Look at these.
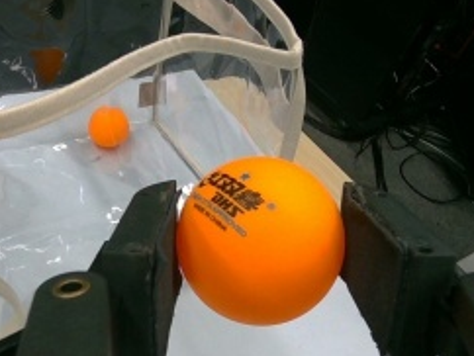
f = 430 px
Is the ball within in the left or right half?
Left.
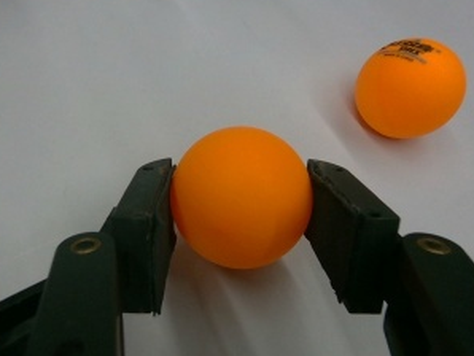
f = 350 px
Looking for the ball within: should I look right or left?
Right.
